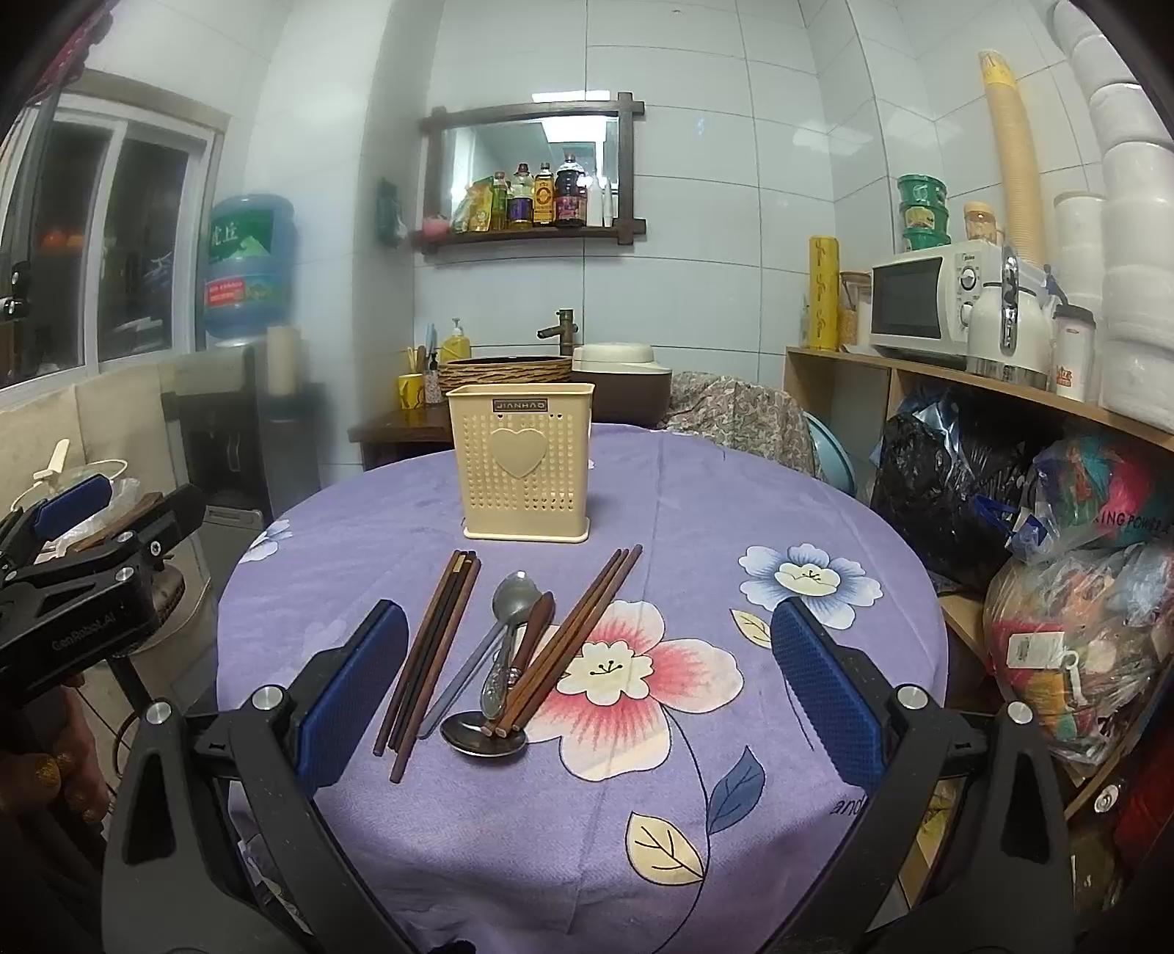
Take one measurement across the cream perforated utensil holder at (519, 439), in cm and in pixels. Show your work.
Physical size ≈ 13.2 cm
Edge pixels: (456, 458), (587, 463)
Apparent size = √((587 - 456)² + (463 - 458)²) = 131 px
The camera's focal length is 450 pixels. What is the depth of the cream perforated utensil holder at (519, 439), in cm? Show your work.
Distance from the camera = focal length × physical size / apparent size = 450 × 13.2 / 131 = 45.3 cm
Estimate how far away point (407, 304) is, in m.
1.354
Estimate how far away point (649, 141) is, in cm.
121.0
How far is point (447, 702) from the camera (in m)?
0.244
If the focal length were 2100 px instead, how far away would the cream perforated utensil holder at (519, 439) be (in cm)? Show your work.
Distance from the camera = focal length × physical size / apparent size = 2100 × 13.2 / 131 = 211.6 cm
